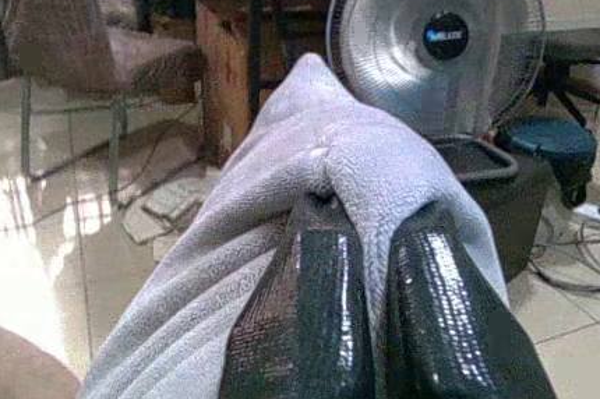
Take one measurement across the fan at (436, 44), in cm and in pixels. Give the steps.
Actual size ≈ 41.2 cm
Endpoints: (328, 20), (538, 68)
Size in pixels = √((538 − 328)² + (68 − 20)²) = 215 px
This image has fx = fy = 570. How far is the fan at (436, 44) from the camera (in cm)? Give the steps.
Depth = focal length × actual size / size in pixels = 570 × 41.2 / 215 = 109.2 cm
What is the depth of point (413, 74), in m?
1.066
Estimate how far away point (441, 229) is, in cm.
7.8
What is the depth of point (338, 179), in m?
0.091
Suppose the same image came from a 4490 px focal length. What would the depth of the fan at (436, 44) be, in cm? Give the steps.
Depth = focal length × actual size / size in pixels = 4490 × 41.2 / 215 = 860.4 cm
